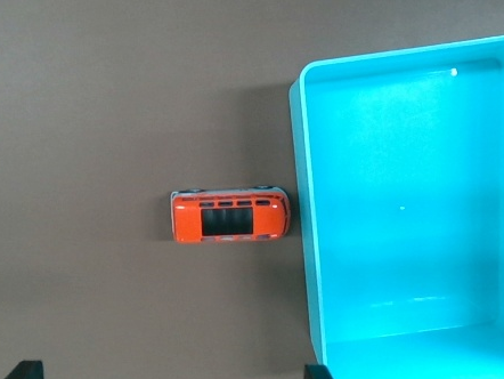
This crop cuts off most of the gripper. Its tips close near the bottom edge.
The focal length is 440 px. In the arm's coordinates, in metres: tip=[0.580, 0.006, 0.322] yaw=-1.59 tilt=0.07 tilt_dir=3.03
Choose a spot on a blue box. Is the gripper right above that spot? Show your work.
Blue box: pixel (427, 223)
Spot straight below the gripper: (194, 221)
Error right in the picture: about 0.257 m
Error up in the picture: about -0.016 m
Picture right, in the arm's axes = (cos(yaw), sin(yaw)) = (cos(-1.59), sin(-1.59)) = (-0.019, -1.000)
Picture up, in the arm's axes = (-sin(yaw), cos(yaw)) = (1.000, -0.019)
Move = error right * picture right + error up * picture up = 0.257 * (-0.019, -1.000) + (-0.016) * (1.000, -0.019) = (-0.021, -0.257) m
Target = tip + move = (0.580, 0.006) + (-0.021, -0.257) = (0.559, -0.251) m
Distance to move = sqrt((-0.021)^2 + (-0.257)^2) = 0.258 m
Lined up (within 0.02 m)? 0.258 >= 0.02, so no
